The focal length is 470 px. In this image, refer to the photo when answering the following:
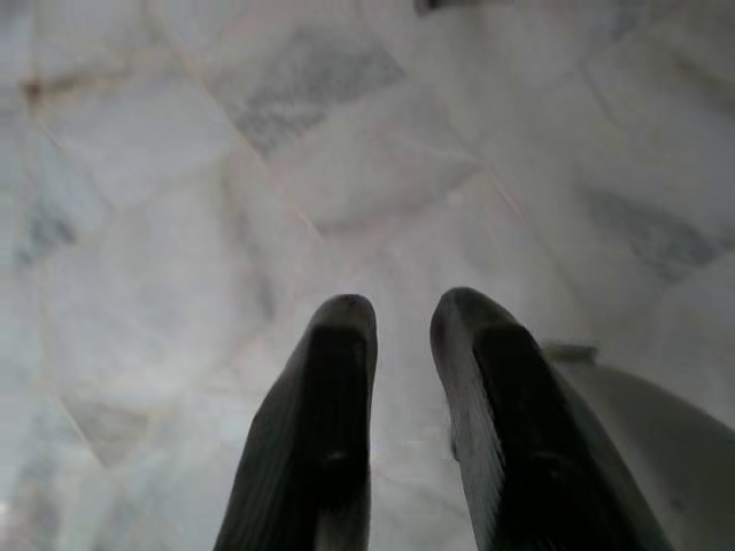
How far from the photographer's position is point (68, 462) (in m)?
0.659

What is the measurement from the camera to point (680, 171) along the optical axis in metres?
0.774

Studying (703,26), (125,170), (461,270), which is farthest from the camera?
(703,26)

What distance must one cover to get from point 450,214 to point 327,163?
0.621ft

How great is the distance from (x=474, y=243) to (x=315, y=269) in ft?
0.731

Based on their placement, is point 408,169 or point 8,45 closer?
point 408,169

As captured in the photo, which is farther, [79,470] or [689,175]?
[689,175]

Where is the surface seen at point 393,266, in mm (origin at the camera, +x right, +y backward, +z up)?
(30, -641, 9)

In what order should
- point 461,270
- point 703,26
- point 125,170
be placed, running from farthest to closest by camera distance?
point 703,26, point 125,170, point 461,270

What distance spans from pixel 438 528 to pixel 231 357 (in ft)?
1.168

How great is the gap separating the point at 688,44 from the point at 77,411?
45.77 inches

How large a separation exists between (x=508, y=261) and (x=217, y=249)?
411 millimetres

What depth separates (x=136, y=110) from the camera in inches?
29.99

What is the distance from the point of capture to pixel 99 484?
25.61 inches

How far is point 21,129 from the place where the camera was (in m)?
0.785

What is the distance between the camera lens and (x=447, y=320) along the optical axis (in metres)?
0.090

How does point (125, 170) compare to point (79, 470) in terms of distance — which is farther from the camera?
point (125, 170)

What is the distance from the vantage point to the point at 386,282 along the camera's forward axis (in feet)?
2.097

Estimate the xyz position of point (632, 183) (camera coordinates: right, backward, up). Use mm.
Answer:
(415, -738, 144)

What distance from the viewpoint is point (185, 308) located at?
66.7 cm

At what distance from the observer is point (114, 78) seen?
30.65 inches

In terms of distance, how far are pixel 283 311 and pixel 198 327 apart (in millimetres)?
126

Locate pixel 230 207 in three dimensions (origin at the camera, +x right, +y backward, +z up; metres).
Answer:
(-0.207, -0.681, 0.097)
